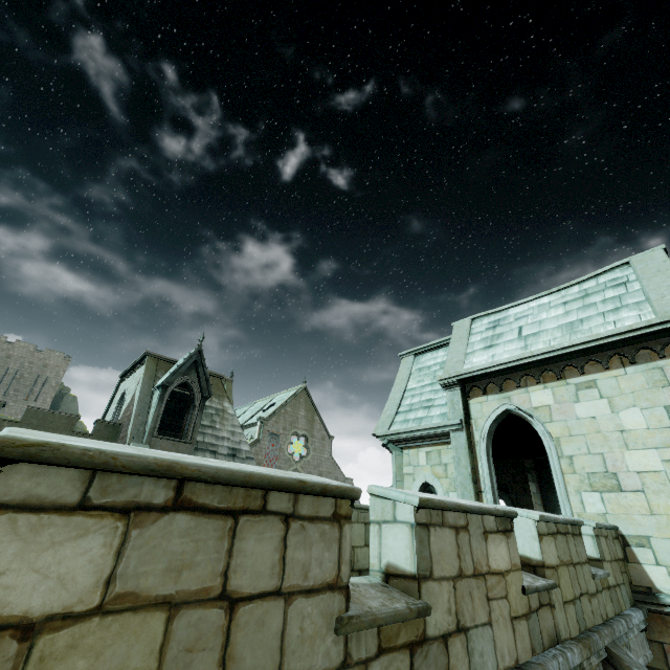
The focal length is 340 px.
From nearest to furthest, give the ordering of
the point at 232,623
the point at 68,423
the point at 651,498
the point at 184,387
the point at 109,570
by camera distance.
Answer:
the point at 109,570
the point at 232,623
the point at 651,498
the point at 68,423
the point at 184,387

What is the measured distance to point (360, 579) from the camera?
304cm

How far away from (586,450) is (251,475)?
32.4ft

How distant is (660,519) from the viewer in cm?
732

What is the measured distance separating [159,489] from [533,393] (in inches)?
429

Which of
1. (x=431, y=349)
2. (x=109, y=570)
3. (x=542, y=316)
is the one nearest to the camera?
(x=109, y=570)

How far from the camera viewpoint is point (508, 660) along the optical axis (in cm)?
335

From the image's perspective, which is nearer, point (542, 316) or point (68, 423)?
point (542, 316)

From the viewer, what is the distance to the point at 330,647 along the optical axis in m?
2.12

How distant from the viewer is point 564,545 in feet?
17.4

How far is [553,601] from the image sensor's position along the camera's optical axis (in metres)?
4.43

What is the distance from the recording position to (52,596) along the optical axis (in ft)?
4.52

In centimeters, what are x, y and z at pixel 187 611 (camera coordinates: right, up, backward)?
(-74, -139, -168)

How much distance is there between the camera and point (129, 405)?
795 inches

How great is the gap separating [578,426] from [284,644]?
32.3 feet

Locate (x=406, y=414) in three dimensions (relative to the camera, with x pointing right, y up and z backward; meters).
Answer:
(2.86, -3.15, -13.34)

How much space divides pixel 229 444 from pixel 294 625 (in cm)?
2057

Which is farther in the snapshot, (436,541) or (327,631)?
(436,541)

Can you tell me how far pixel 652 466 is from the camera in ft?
25.3

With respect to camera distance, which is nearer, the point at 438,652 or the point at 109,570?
the point at 109,570

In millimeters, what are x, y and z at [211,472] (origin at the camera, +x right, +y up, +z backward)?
(-705, -789, -1920)

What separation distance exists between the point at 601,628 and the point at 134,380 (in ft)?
78.8

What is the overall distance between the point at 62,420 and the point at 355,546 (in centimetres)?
1901
